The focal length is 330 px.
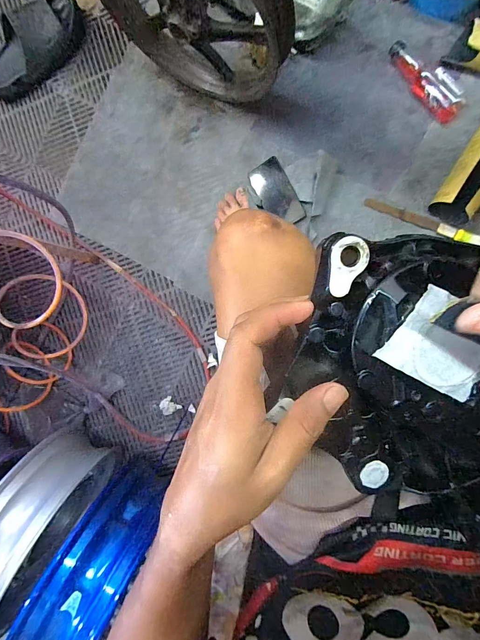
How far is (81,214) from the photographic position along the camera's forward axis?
30.86 inches

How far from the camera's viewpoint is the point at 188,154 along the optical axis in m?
0.767

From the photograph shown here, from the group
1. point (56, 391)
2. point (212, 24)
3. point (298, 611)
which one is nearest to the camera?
point (298, 611)

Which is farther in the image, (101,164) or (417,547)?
(101,164)

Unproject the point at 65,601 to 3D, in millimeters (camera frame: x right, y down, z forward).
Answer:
(-261, 420, 490)

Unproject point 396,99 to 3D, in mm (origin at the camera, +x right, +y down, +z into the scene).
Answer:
(334, -472, 713)

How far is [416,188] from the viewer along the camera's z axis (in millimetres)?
734

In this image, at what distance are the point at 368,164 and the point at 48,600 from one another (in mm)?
986

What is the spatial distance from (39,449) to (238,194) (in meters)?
0.670

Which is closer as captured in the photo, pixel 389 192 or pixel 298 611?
pixel 298 611

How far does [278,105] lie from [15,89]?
63.1 cm

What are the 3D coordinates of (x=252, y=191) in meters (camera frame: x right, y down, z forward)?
(0.027, -0.293, 0.753)

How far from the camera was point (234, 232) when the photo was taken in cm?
29.0

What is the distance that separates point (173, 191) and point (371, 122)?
1.525ft

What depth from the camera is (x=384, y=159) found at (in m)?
0.737

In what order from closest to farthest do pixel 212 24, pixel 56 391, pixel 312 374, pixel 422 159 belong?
pixel 312 374 → pixel 212 24 → pixel 422 159 → pixel 56 391

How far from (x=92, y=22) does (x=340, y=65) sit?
0.592 meters

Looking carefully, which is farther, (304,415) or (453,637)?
(453,637)

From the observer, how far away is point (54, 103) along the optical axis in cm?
79.1

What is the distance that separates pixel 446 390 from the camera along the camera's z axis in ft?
0.614

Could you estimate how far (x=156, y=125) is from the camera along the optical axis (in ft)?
2.491

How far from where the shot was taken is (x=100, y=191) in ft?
2.567

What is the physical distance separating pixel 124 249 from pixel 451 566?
781mm
